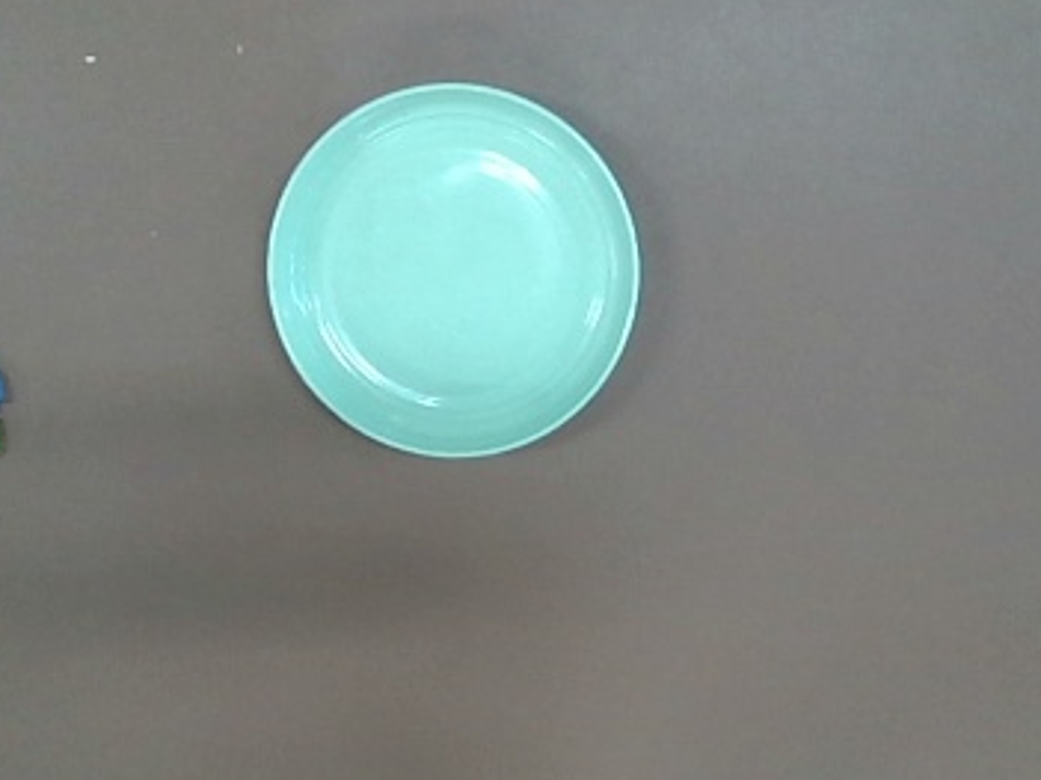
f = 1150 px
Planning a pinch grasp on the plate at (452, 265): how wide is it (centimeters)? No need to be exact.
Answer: approximately 20 cm
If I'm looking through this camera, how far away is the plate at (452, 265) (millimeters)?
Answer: approximately 631 mm
